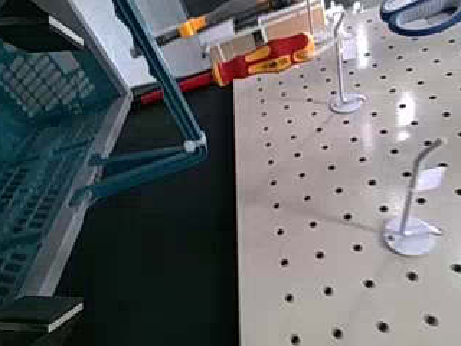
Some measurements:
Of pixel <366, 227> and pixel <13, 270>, pixel <13, 270> is higher.
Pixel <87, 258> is 0 cm above the work surface.
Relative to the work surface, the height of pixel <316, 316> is 2 cm.
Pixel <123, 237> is 0 cm above the work surface.
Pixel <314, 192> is 2 cm above the work surface.
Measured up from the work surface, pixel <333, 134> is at 2 cm.
